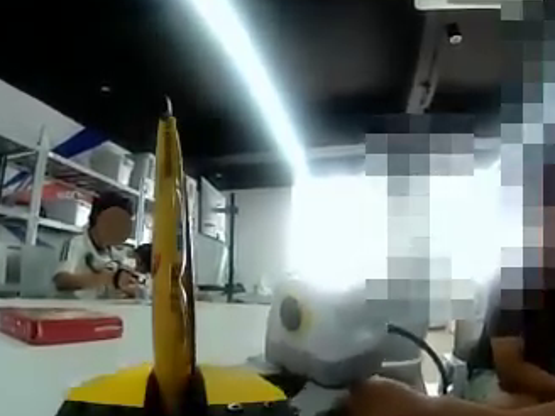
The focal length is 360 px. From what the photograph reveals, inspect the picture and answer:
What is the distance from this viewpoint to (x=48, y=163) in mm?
2625

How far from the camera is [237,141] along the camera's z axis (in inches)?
181.66

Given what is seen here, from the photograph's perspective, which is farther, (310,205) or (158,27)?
(310,205)

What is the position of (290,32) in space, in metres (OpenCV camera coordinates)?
(0.169, -1.420, 2.692)

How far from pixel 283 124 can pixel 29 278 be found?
2901mm

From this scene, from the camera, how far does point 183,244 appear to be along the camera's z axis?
10.8cm

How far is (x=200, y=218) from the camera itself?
2148 millimetres

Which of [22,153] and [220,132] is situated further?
[220,132]

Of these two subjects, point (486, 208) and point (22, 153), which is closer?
point (22, 153)

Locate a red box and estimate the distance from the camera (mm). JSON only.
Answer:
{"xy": [56, 325], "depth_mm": 520}

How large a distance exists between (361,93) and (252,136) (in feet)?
5.046

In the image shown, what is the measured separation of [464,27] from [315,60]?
57.13 inches

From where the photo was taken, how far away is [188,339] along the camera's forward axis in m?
0.103

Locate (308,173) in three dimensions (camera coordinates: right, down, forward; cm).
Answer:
(48.4, -51.8, 540.2)

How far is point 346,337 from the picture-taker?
19.2cm

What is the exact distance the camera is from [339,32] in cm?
270.4

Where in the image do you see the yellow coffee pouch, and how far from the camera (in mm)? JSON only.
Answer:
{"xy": [168, 300], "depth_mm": 102}

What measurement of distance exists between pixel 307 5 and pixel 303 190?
3273 mm

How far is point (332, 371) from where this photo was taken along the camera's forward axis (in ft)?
0.624
